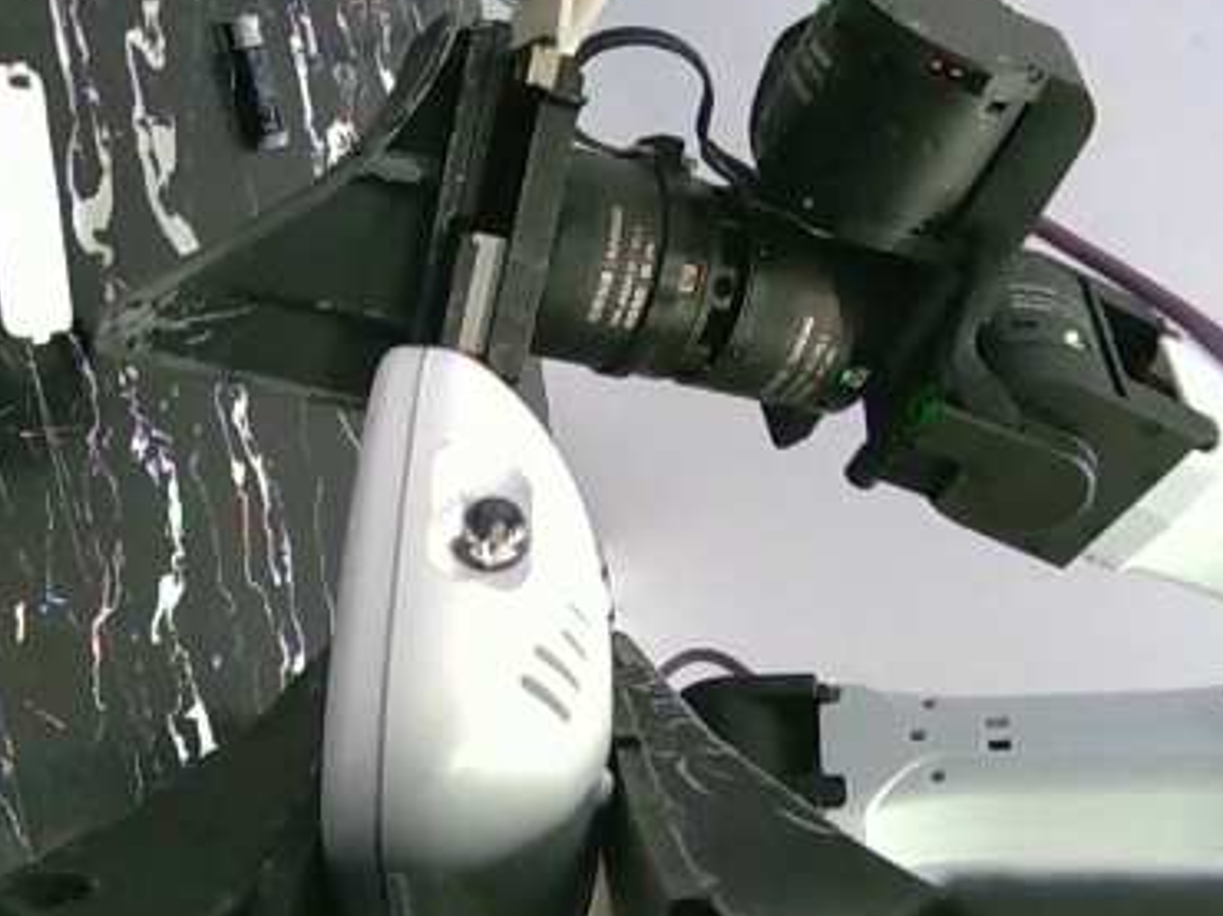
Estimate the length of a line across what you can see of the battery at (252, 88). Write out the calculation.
Actual size ≈ 4.2 cm
Endpoints: (237, 18), (266, 147)
Apparent size = √((266 − 237)² + (147 − 18)²) = 132 px
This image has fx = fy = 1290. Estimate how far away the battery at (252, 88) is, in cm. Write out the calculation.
Depth = focal length × actual size / apparent size = 1290 × 4.2 / 132 = 41.0 cm
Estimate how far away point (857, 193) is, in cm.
31.4
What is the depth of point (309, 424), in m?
0.448
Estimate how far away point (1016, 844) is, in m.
0.475
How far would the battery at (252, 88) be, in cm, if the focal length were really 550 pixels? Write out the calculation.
Depth = focal length × actual size / apparent size = 550 × 4.2 / 132 = 17.5 cm
